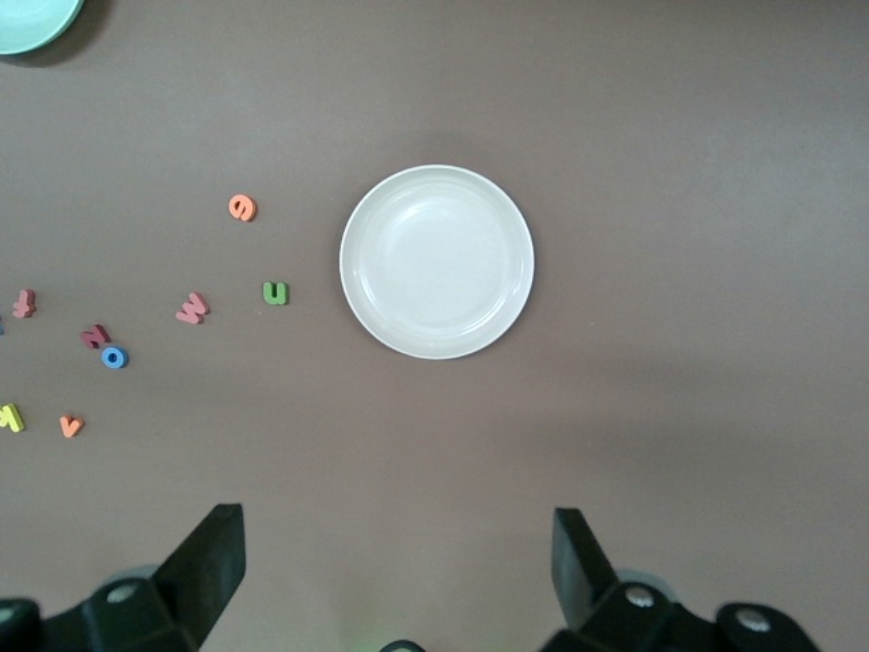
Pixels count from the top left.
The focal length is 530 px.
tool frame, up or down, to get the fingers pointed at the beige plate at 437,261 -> Up.
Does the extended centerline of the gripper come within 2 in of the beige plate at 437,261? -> Nope.
